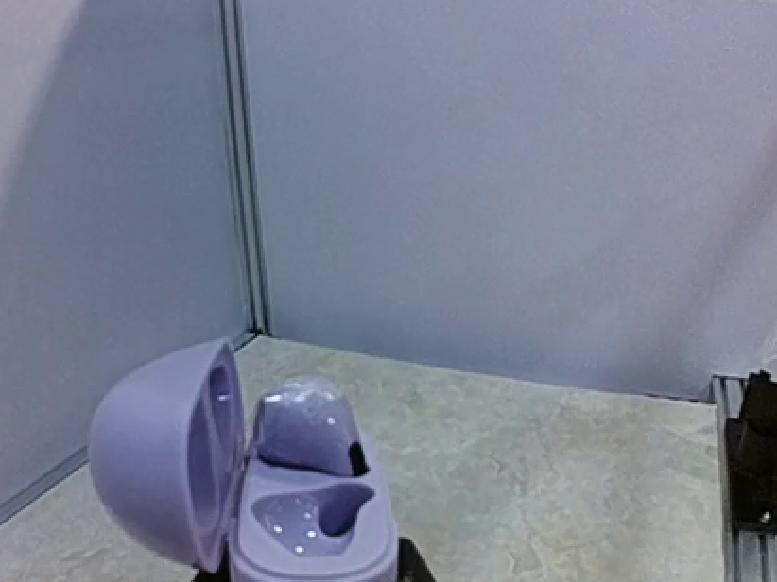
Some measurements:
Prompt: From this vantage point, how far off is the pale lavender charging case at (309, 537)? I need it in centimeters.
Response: It's 7.2 centimeters away.

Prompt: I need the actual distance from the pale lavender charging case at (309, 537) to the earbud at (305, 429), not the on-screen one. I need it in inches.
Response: The distance is about 0.7 inches.

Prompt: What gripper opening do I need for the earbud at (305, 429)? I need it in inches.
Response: Something like 0.6 inches.

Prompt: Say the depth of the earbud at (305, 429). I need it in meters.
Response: Depth: 0.088 meters.

